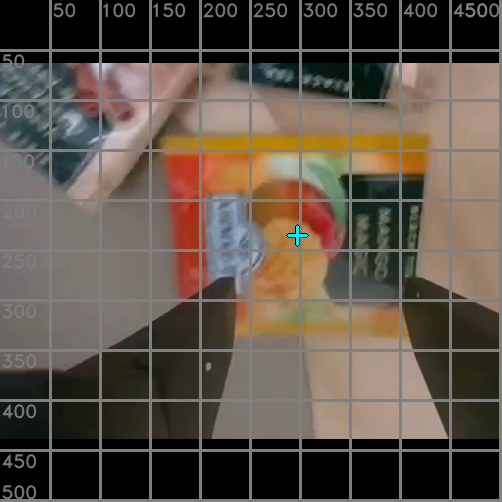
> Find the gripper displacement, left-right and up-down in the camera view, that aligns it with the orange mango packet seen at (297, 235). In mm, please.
Slide 8 mm left and 13 mm up.
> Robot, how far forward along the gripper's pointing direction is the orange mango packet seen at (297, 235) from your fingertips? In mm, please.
Roughly 12 mm ahead of the tips.
